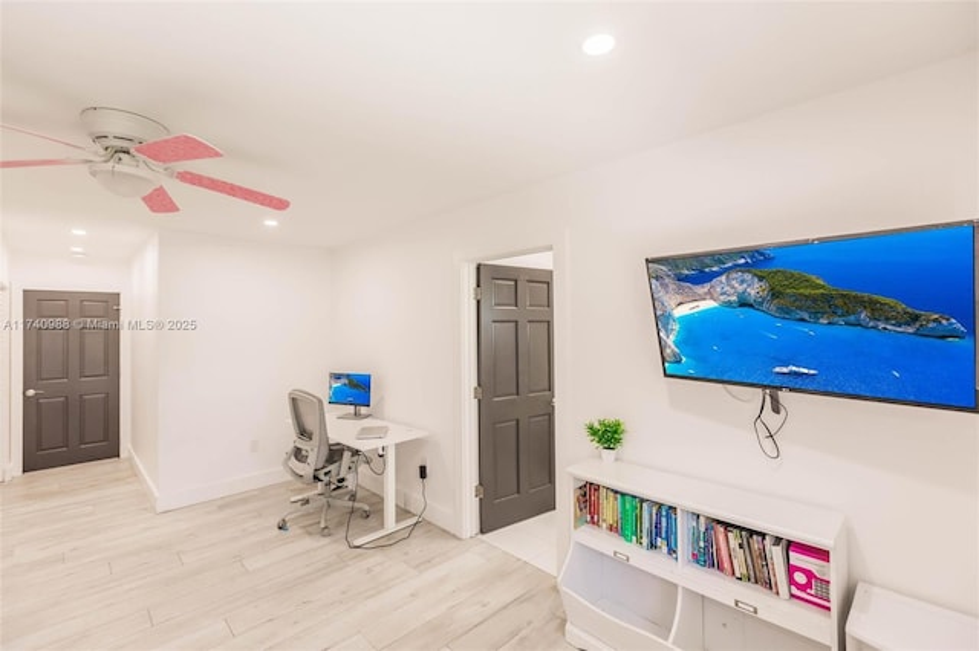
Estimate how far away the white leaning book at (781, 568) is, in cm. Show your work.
Endpoints: (778, 537), (781, 598)
Actual size ≈ 22.0 cm
Apparent size = √((781 − 778)² + (598 − 537)²) = 61 px
Focal length ≈ 450 px
Distance = focal length × actual size / apparent size = 450 × 22.0 / 61 = 162.3 cm
